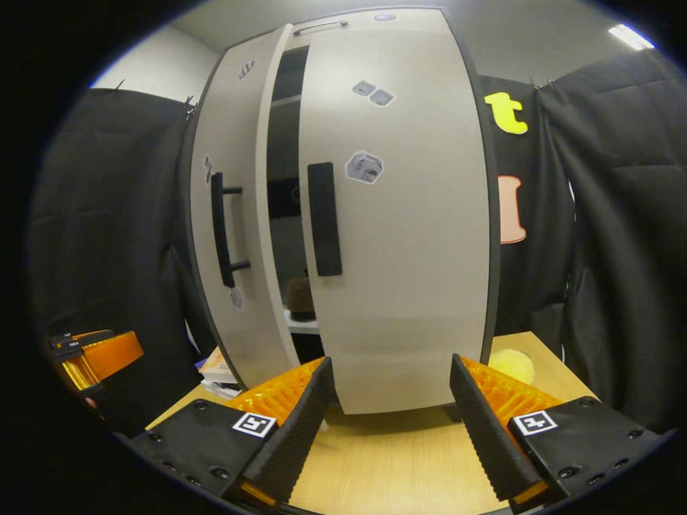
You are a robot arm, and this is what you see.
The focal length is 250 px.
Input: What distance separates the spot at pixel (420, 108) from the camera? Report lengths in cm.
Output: The spot at pixel (420, 108) sits about 25.7 centimetres away.
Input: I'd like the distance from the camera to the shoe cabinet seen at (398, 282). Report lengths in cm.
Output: About 30.2 centimetres.
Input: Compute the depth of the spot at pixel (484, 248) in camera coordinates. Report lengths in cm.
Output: Estimated at 28.6 centimetres.
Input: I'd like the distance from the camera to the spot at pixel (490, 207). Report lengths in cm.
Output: Somewhere near 27.6 centimetres.
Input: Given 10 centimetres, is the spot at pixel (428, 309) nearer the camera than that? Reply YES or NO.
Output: NO
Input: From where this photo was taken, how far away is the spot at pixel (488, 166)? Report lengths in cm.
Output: Estimated at 26.5 centimetres.
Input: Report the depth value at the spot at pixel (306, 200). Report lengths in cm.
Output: About 28.8 centimetres.
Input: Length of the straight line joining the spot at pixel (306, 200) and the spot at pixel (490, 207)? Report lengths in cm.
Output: Straight line: 23.6 centimetres.
